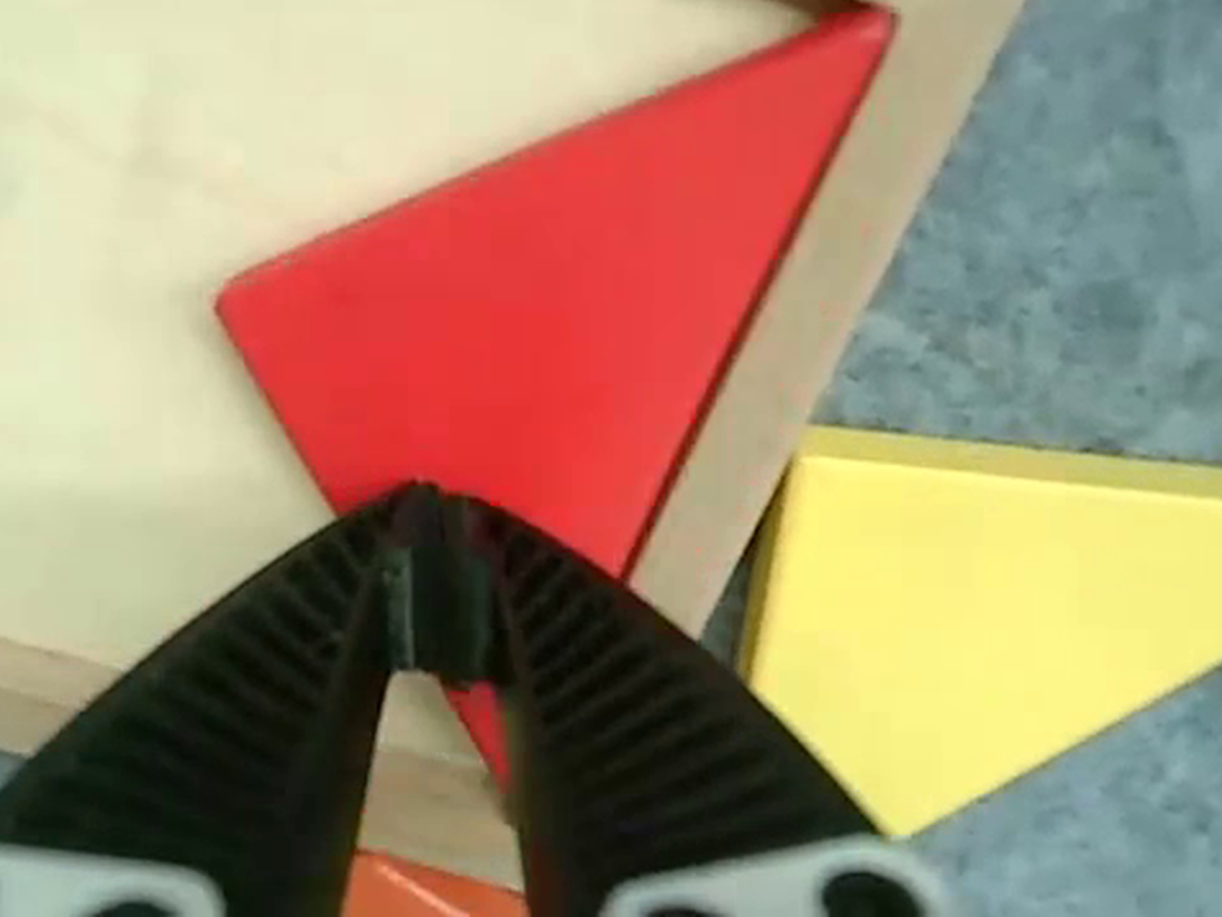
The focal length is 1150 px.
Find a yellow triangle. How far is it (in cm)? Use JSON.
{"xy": [1005, 584], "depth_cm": 12.5}
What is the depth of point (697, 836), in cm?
8.0
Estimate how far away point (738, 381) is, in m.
0.117
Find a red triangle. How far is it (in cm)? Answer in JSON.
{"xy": [558, 312], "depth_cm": 11.6}
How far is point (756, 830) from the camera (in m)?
0.081
